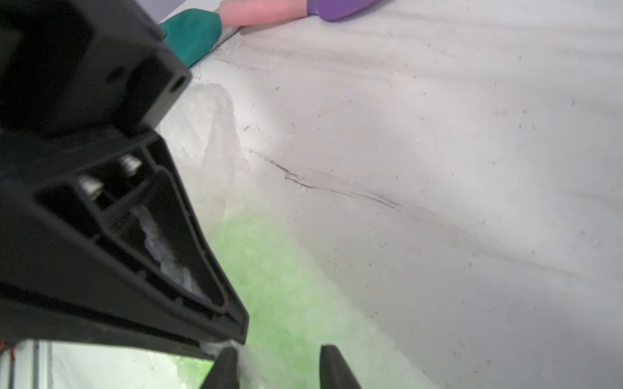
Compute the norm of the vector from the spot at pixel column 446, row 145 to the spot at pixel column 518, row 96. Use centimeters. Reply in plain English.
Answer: The distance separating the spot at pixel column 446, row 145 and the spot at pixel column 518, row 96 is roughly 6.0 cm.
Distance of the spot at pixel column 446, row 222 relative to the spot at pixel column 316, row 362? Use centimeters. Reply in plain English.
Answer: A string stretched from the spot at pixel column 316, row 362 to the spot at pixel column 446, row 222 would measure 12.0 cm.
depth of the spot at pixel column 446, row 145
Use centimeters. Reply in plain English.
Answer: The camera sees the spot at pixel column 446, row 145 at a depth of 21.6 cm.
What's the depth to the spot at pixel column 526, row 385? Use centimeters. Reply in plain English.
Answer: Measured from the camera, the spot at pixel column 526, row 385 is 15.1 cm away.
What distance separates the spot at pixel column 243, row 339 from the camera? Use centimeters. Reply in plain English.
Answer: Looking through the camera, the spot at pixel column 243, row 339 is about 9.4 cm away.
